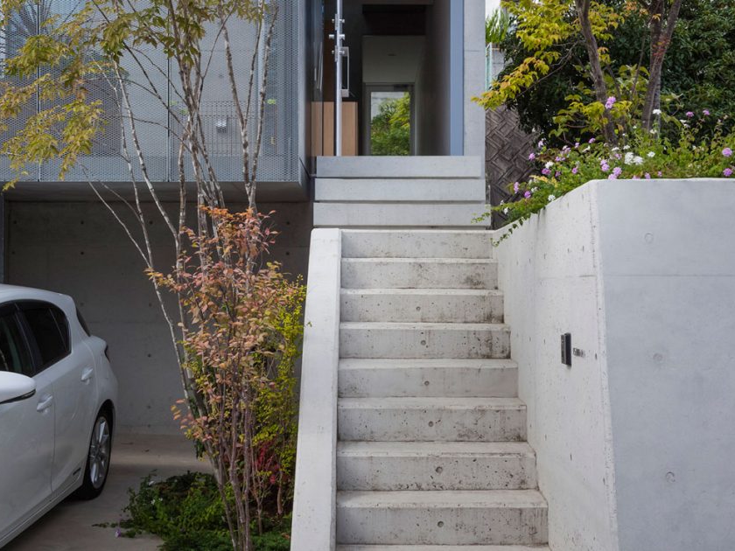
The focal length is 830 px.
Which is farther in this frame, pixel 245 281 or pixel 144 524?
pixel 144 524

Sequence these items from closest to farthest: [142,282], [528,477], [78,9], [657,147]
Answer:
[657,147] → [528,477] → [78,9] → [142,282]

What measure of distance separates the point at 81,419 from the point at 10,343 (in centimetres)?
83

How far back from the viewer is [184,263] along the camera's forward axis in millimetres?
4573

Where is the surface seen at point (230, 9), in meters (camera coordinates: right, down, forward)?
(-0.85, -1.65, 5.12)

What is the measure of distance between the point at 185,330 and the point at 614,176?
210cm

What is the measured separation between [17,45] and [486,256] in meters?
3.80

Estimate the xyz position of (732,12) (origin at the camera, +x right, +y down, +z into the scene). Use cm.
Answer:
(422, -304, 957)

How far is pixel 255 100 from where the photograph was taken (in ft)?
20.1

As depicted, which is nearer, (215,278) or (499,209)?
(215,278)

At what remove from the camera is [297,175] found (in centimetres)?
614

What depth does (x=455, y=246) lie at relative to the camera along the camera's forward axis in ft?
18.4

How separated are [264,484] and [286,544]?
20.2 inches

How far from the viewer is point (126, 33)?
4272 mm

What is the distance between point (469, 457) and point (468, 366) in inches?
25.9

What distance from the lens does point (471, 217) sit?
6.91 metres

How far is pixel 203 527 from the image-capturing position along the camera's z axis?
4362 mm

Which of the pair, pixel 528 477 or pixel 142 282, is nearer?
pixel 528 477

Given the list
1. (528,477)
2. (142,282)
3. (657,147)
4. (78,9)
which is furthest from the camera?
(142,282)

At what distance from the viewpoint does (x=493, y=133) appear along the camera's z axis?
1074 cm

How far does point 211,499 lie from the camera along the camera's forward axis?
4.66 metres

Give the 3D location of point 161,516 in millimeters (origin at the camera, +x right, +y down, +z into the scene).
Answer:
(-1126, 1317, 4518)

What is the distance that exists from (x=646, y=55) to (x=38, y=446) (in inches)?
309
